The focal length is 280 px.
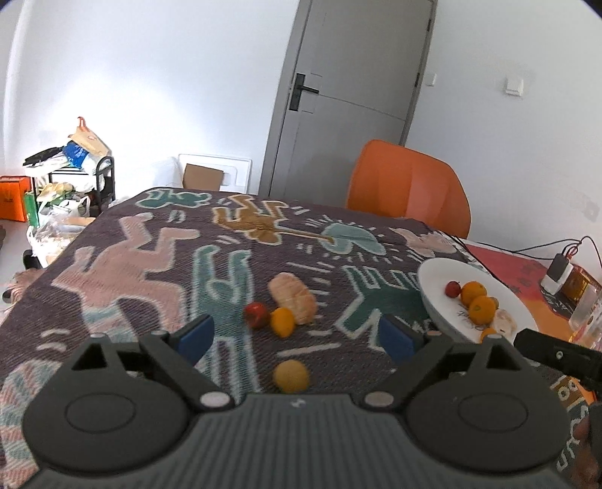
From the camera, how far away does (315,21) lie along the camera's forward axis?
1229mm

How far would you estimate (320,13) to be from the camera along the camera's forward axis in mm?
1201

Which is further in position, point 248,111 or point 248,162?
point 248,162

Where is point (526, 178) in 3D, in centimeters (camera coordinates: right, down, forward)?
(88.5, -28.2, 78.5)

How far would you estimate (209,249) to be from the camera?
0.339 m

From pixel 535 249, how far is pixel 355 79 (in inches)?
53.53

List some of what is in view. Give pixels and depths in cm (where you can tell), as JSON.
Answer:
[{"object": "orange chair", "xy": [408, 184], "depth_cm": 85.1}, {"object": "pale peach-coloured fruit", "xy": [294, 298], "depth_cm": 27.9}, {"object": "glass", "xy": [585, 312]}, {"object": "charger", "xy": [559, 269]}, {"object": "yellow fruit", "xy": [291, 376], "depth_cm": 19.1}, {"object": "red fruit", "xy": [452, 289], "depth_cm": 35.1}]

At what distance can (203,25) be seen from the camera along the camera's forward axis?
116.3cm

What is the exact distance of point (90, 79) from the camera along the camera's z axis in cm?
116.7

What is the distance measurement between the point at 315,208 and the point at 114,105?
1641 millimetres

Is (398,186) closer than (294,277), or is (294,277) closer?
(294,277)

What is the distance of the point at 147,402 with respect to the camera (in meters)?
0.053

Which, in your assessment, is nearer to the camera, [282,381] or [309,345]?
[282,381]

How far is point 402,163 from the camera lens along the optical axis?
82.8 cm

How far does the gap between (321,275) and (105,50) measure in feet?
6.397

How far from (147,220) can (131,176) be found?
60.26 inches

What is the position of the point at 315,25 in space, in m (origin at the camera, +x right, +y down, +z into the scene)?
(0.106, -1.330, 1.243)

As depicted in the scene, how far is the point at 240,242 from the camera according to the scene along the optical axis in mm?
372
